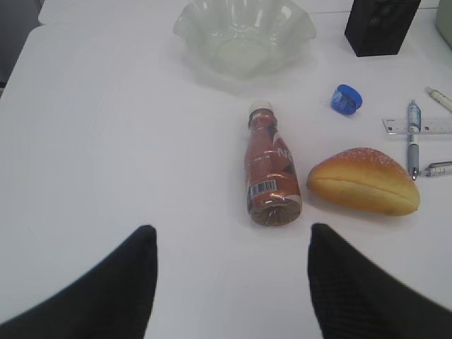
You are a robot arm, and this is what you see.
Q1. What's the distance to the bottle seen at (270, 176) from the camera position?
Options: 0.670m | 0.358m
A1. 0.358m

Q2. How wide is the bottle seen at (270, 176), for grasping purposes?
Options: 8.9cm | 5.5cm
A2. 5.5cm

